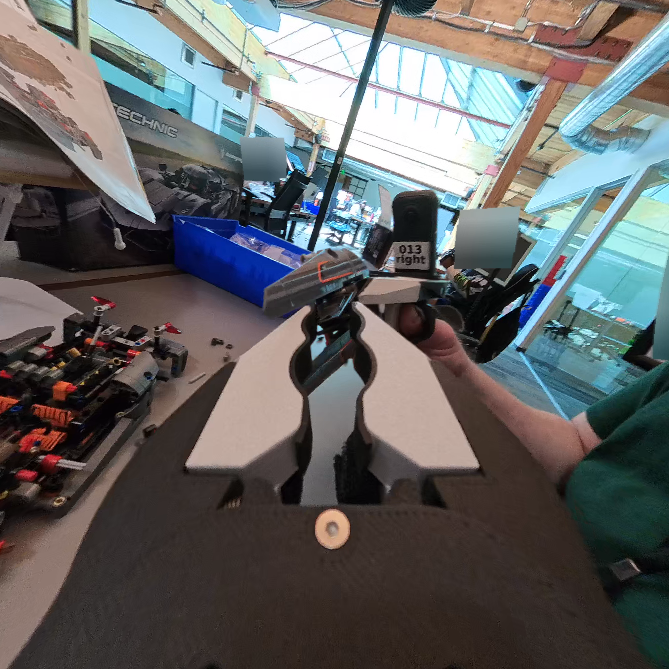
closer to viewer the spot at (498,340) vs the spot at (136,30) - the spot at (498,340)
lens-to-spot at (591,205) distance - 3.94 metres
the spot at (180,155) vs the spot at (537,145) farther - the spot at (537,145)
